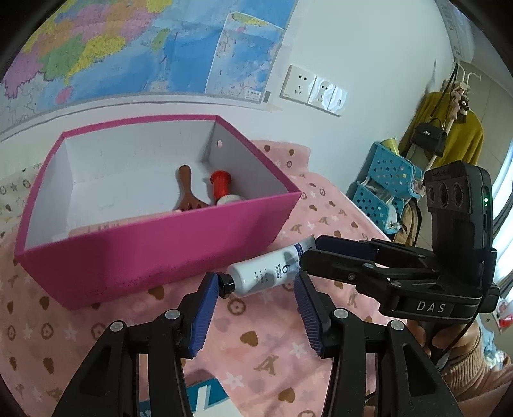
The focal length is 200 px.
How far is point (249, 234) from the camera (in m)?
0.219
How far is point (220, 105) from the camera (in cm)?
34.0
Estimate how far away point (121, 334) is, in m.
0.058
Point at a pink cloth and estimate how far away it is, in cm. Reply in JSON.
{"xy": [257, 349], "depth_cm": 17.5}
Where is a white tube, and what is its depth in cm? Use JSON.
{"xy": [269, 269], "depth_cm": 13.3}
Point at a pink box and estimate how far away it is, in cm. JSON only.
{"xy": [109, 171], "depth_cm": 27.2}
